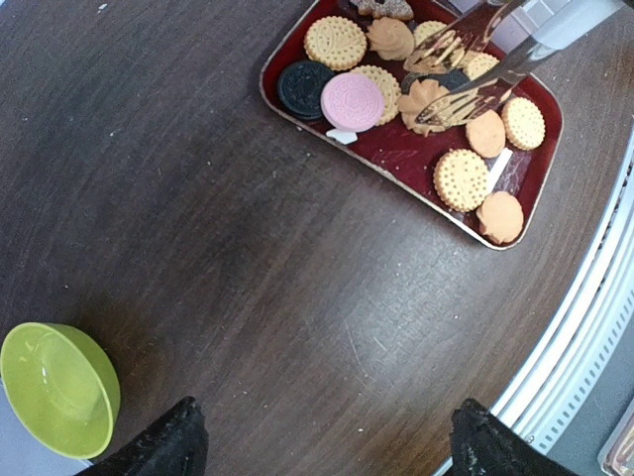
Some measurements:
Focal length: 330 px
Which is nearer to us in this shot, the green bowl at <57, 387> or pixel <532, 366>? green bowl at <57, 387>
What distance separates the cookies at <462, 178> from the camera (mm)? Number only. 236
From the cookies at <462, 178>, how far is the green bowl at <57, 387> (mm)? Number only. 377
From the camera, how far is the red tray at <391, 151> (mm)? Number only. 240
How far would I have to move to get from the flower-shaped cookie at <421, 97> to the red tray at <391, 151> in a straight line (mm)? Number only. 47
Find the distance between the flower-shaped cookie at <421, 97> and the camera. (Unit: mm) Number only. 223
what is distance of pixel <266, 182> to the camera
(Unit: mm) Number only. 235
